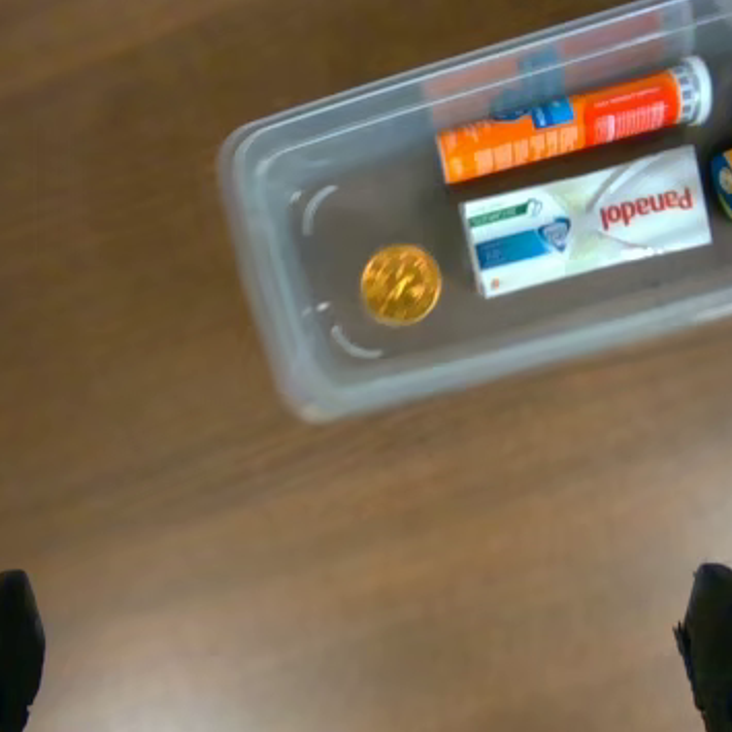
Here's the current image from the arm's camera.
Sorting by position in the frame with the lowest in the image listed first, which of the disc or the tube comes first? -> the disc
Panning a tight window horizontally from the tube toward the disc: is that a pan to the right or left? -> left
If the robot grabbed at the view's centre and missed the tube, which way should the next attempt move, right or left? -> right
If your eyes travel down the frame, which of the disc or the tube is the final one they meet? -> the disc
